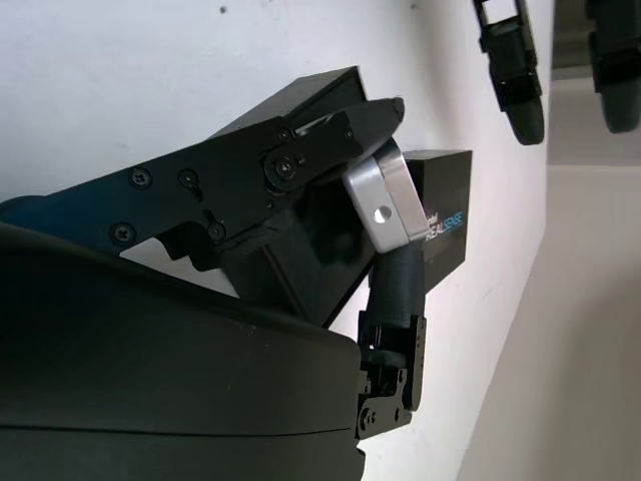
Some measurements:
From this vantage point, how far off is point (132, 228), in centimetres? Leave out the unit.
7.0
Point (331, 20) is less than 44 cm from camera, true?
yes
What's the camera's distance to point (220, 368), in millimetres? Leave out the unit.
65
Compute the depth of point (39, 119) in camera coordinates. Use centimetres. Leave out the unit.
10.5
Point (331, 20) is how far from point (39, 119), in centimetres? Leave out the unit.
14.9
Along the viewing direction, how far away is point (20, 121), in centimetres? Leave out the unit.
10.2
